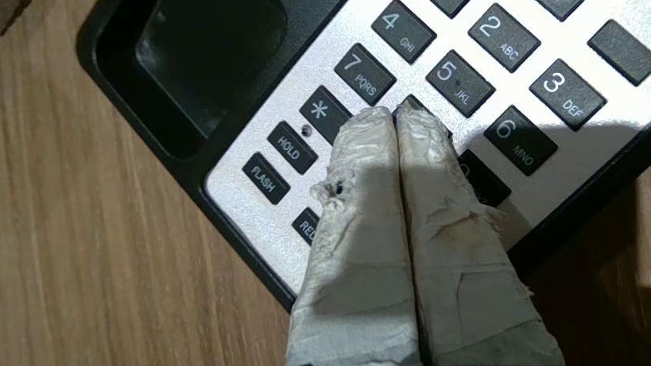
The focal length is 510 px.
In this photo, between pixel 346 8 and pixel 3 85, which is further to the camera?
pixel 3 85

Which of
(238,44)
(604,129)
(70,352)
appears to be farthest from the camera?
(70,352)

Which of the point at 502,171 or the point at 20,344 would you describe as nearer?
the point at 502,171

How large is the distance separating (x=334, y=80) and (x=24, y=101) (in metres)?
0.154

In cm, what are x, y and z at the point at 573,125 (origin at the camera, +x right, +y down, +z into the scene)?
(5.9, -1.3, 11.7)

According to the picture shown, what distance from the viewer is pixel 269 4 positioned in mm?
154

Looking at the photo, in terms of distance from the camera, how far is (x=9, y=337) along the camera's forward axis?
23.4 centimetres

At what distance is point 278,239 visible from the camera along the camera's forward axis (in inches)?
5.96

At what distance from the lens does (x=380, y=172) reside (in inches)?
3.64

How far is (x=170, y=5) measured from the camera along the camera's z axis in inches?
6.68

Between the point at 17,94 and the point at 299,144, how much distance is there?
14.9 centimetres

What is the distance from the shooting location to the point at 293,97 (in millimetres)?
147

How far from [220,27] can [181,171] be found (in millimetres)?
47

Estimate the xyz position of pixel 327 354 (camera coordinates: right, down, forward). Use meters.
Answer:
(0.000, 0.023, 0.068)

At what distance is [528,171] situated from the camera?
123 mm

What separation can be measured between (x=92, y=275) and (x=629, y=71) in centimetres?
20.4

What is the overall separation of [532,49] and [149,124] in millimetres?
119

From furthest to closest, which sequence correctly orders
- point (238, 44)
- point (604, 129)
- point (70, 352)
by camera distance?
point (70, 352)
point (238, 44)
point (604, 129)

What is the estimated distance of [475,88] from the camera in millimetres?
125

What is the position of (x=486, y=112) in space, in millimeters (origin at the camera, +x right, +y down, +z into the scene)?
(40, -18, 126)

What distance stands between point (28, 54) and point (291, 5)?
0.140 metres

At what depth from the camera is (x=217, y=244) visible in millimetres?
192
